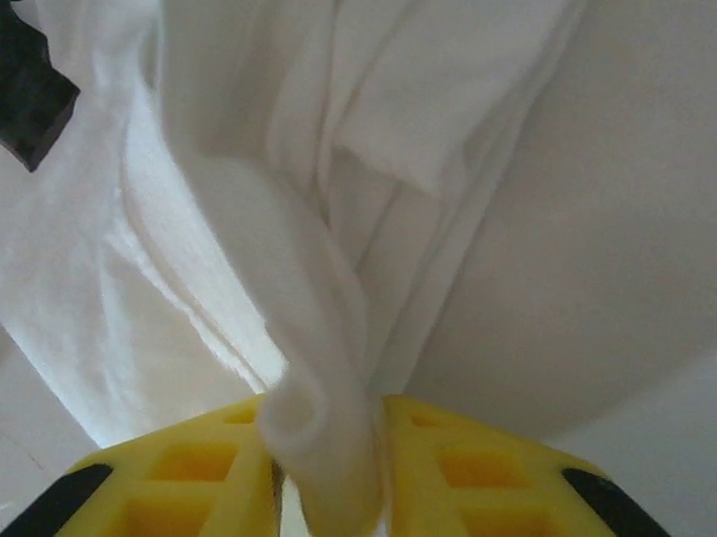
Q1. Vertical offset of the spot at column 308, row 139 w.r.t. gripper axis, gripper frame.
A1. Up 1.7 in

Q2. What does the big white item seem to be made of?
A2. soft fabric

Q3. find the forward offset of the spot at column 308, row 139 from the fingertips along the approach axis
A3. 1.9 in

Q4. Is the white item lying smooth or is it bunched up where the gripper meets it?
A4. bunched up

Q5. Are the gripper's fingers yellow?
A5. Yes, the gripper's fingers are yellow.

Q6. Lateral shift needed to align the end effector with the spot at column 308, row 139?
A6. Left 0.3 in

